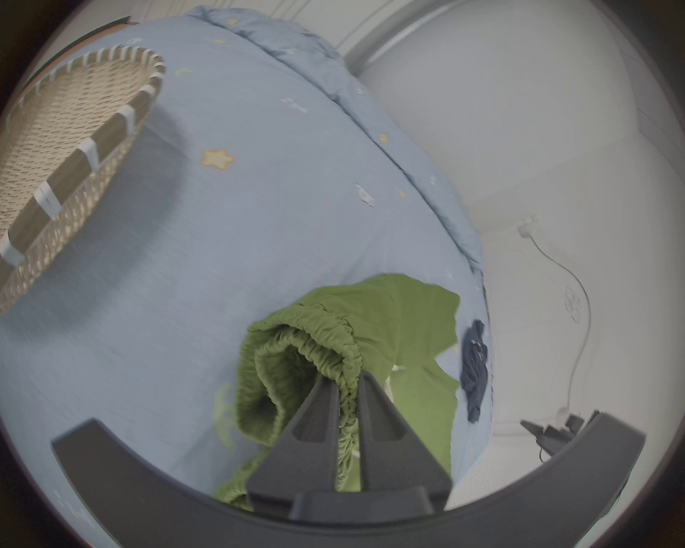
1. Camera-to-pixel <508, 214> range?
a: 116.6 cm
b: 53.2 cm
a: 116.6 cm
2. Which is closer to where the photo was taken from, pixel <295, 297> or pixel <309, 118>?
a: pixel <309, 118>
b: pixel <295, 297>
b: pixel <295, 297>
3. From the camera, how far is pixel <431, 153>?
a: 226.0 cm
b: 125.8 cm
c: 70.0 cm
b: 125.8 cm
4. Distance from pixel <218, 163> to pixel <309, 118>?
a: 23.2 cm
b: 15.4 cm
a: 23.2 cm
